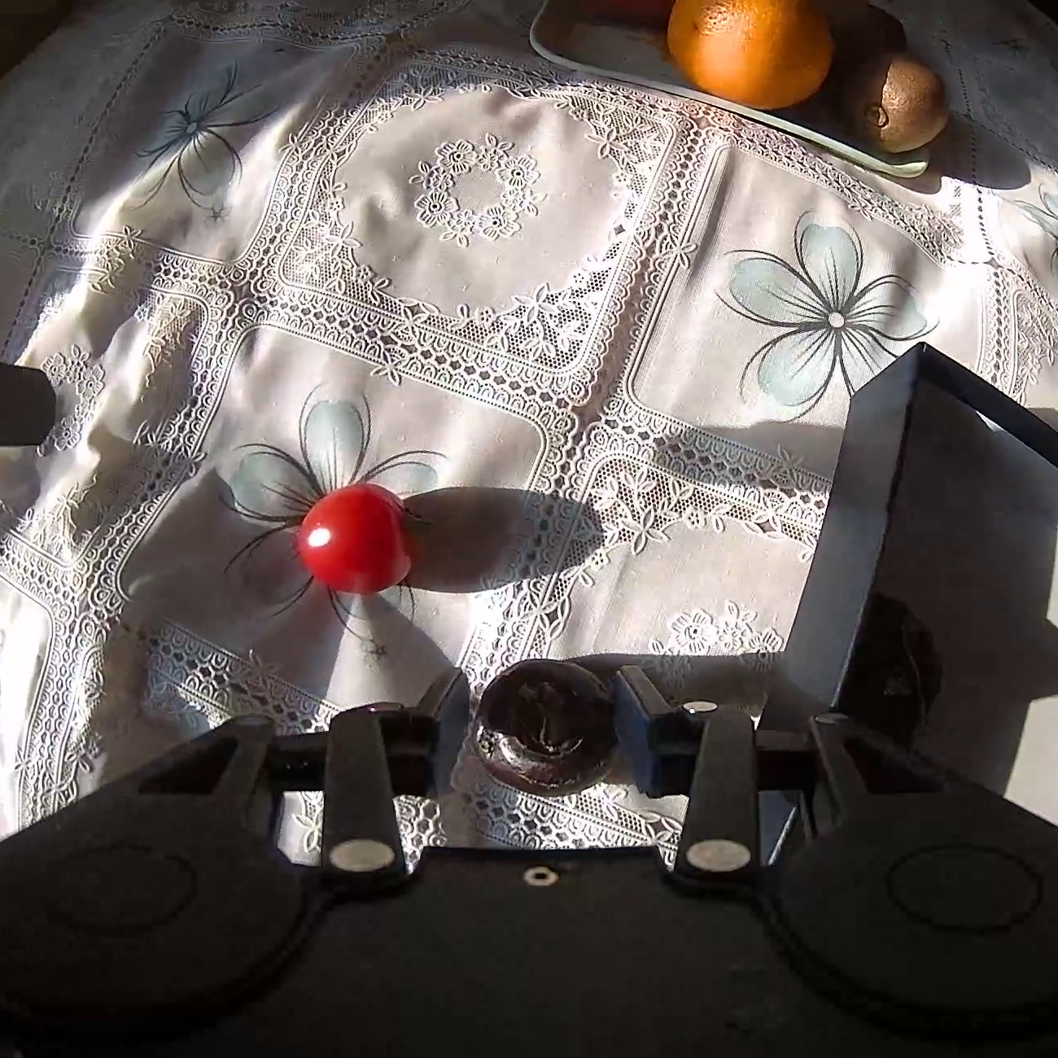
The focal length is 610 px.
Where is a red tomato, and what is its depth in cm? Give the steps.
Position in the image: (355, 537)
Edge pixels: (343, 487), (358, 594)
Apparent size = sqrt((358 - 343)**2 + (594 - 487)**2) = 108 px
Physical size ~ 3.0 cm
Distance from the camera = focal length * physical size / apparent size = 610 * 3.0 / 108 = 16.9 cm
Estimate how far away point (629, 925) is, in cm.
4.9
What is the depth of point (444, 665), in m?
0.179
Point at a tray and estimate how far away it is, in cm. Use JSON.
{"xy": [611, 56], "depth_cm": 19.3}
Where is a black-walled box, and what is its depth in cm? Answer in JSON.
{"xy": [862, 520], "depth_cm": 13.0}
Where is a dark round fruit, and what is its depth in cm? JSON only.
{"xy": [545, 732], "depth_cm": 12.6}
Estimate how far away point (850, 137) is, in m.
0.193
